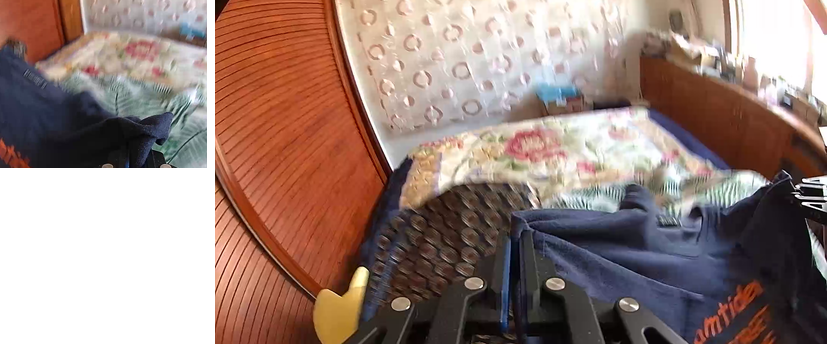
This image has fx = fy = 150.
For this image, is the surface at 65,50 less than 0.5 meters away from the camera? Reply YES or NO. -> NO
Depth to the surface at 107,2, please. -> 1.85 meters
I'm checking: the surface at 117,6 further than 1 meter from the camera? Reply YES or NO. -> YES
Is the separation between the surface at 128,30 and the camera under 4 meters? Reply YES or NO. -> YES
